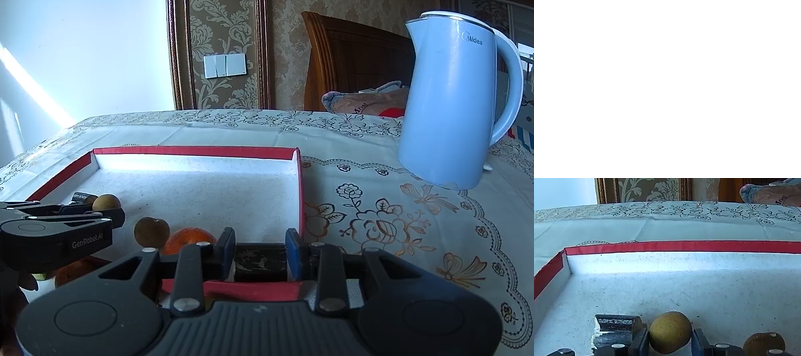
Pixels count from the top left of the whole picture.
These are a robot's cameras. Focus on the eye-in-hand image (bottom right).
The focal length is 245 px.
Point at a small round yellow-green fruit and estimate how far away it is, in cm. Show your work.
Position in the image: (670, 332)
Edge pixels: (659, 315), (680, 348)
Size in the image = √((680 - 659)² + (348 - 315)²) = 39 px
True size ≈ 2.4 cm
Distance = focal length × true size / size in the image = 245 × 2.4 / 39 = 15.1 cm
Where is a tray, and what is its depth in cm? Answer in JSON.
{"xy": [693, 246], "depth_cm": 26.3}
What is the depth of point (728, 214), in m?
0.467
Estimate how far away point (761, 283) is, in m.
0.245
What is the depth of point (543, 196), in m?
0.732
